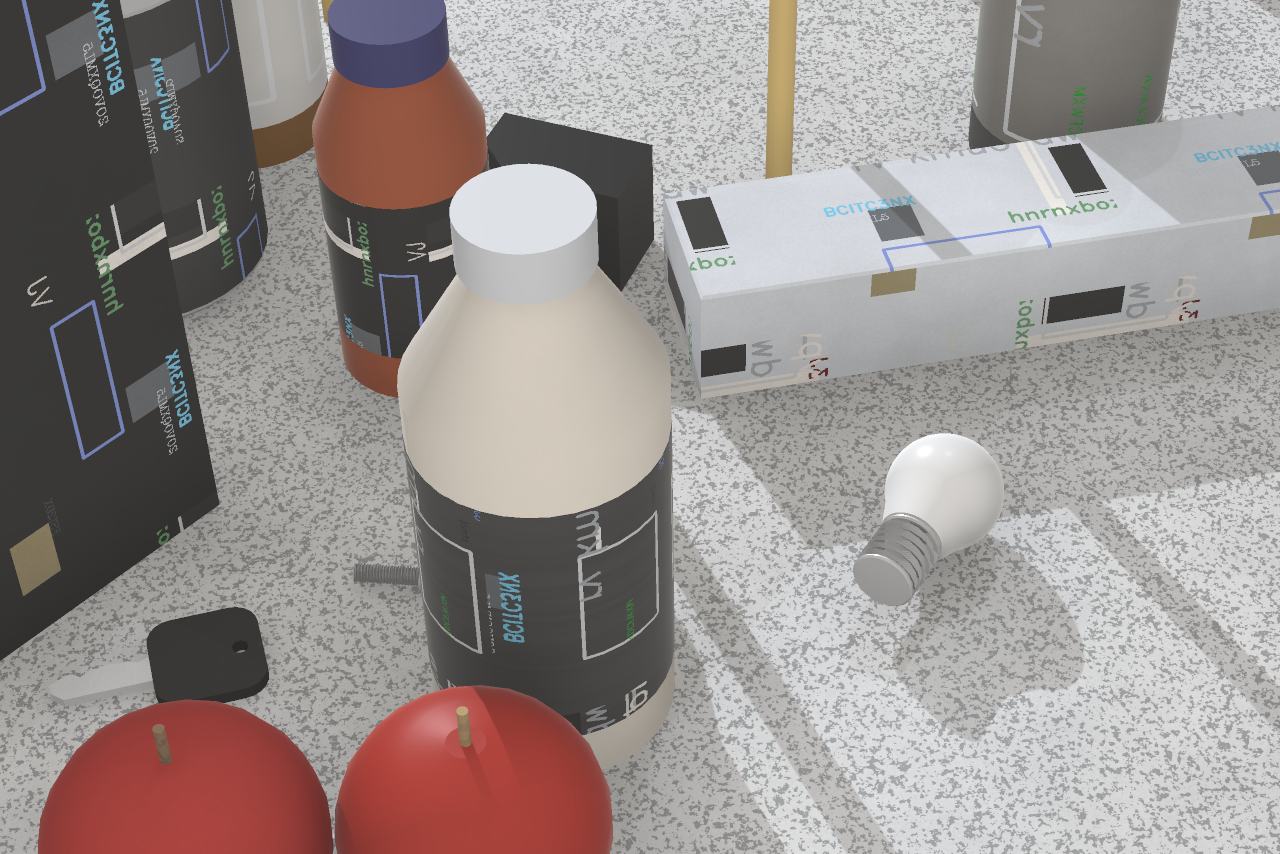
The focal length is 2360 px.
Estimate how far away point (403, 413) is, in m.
0.504
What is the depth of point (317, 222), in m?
0.716
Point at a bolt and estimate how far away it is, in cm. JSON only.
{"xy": [386, 574], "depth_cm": 60.1}
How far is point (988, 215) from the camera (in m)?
0.652
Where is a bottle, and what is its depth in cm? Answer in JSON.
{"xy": [543, 466], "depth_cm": 48.8}
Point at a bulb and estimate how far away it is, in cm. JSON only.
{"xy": [929, 514], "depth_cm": 58.7}
